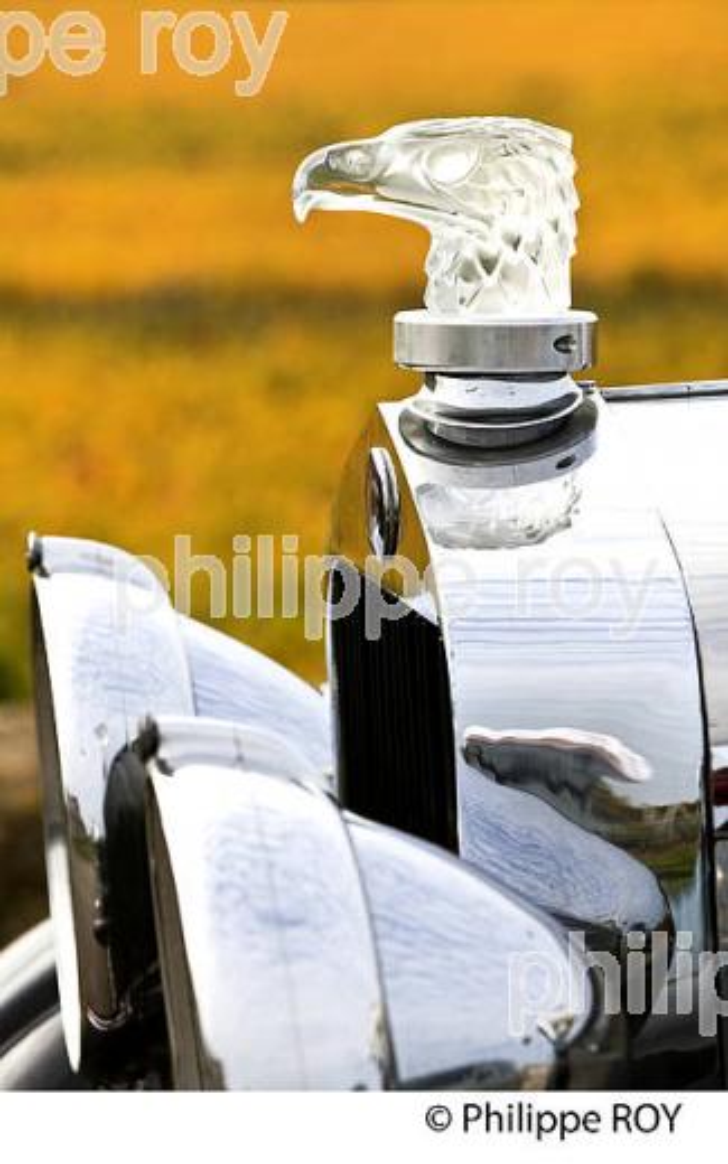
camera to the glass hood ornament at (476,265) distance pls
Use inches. Approximately 45.4 inches.
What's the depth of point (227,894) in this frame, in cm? About 95.5 centimeters from the camera.
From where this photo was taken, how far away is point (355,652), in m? About 1.244 meters.
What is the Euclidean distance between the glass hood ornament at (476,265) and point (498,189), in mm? 37 millimeters
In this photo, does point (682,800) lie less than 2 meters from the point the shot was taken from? yes
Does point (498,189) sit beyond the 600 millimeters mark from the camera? yes
